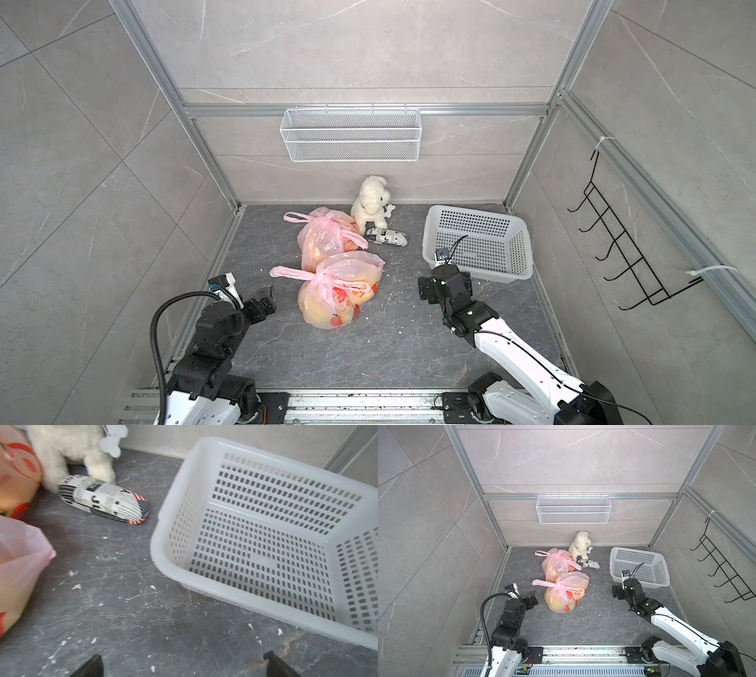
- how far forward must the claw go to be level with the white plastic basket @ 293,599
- 16.5 centimetres or so.
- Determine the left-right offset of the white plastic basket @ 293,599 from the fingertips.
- Something like 17.4 centimetres right.
